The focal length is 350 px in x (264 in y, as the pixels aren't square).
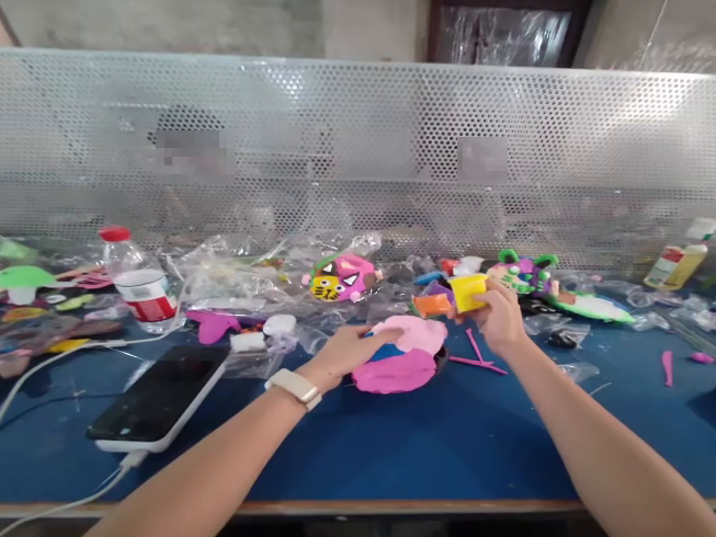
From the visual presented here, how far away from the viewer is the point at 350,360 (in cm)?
41.2

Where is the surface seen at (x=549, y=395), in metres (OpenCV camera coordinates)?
(0.212, 0.186, 0.348)

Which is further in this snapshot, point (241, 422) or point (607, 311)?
point (607, 311)

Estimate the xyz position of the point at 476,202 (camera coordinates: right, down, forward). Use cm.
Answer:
(41.2, -30.2, 118.9)

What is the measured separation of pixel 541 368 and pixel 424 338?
6.15 inches

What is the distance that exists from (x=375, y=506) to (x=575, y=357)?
0.41 meters

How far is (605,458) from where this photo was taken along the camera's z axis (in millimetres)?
281

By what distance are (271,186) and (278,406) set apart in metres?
1.15

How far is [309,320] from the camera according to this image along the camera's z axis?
2.044ft

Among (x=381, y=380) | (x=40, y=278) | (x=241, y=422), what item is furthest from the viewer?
(x=40, y=278)

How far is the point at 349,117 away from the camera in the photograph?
1121 millimetres

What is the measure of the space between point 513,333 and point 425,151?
1.02m

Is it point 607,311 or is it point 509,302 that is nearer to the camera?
point 509,302

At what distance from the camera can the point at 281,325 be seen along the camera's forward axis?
589 millimetres

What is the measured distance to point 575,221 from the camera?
1.11 metres

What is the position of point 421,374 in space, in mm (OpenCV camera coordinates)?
(82, 179, 424)

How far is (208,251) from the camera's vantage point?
0.69 metres

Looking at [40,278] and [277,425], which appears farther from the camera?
[40,278]

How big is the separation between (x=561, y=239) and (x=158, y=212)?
4.366 feet

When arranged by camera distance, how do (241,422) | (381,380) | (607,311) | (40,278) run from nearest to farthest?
(241,422), (381,380), (607,311), (40,278)

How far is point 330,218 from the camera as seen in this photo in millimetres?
1246

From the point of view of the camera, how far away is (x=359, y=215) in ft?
3.96

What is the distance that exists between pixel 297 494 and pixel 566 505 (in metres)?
0.26
